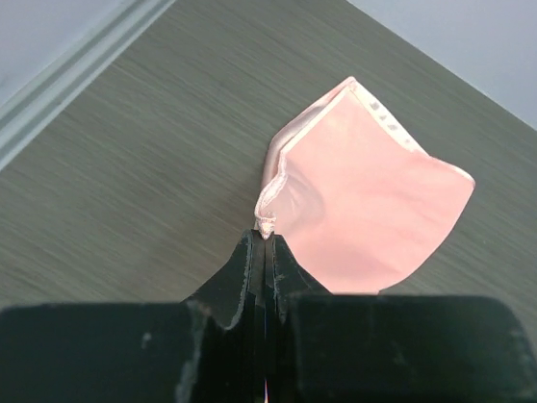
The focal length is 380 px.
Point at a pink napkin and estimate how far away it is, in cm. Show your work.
Location: (362, 205)
Endpoints: (279, 133), (427, 257)
Span in pixels = sqrt((427 - 279)^2 + (257 - 133)^2) = 193 px
Actual span ≈ 22.5 cm
Distance from the camera = focal length * actual span / span in pixels = 380 * 22.5 / 193 = 44.3 cm
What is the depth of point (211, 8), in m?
0.499
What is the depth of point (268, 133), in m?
0.454
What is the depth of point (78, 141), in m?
0.380
